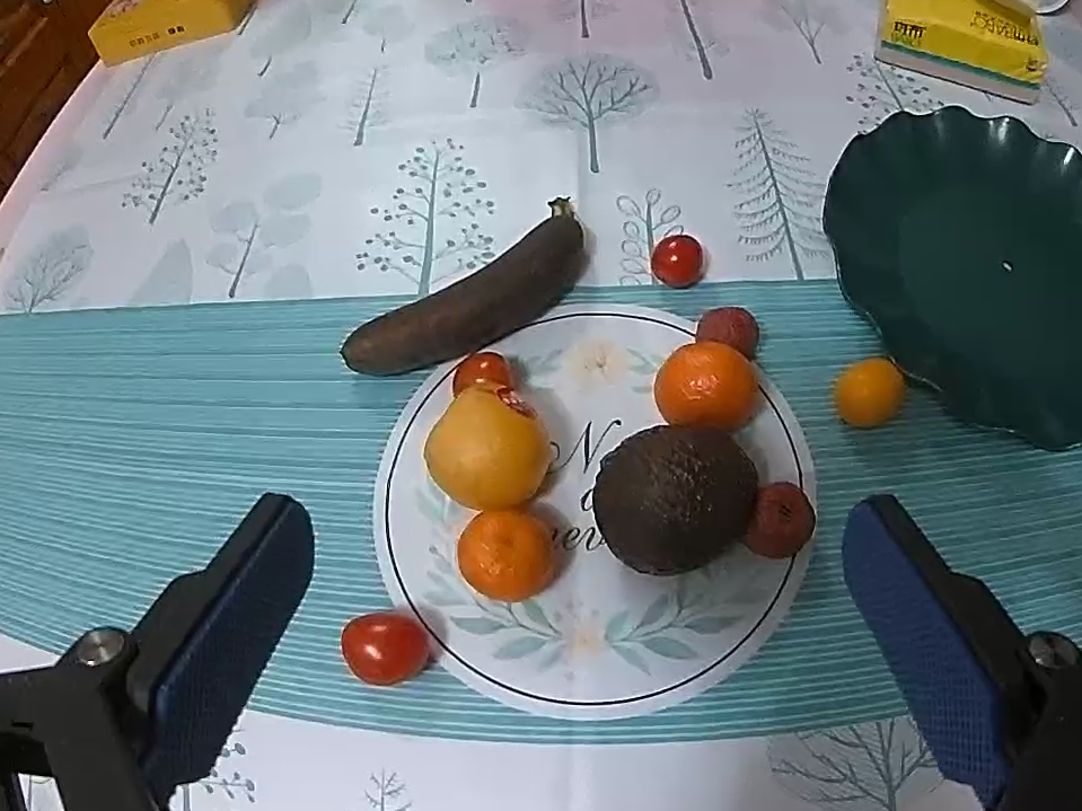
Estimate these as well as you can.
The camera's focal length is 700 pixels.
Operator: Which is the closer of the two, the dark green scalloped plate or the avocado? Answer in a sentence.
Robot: The avocado is nearer.
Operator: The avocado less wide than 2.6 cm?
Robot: No.
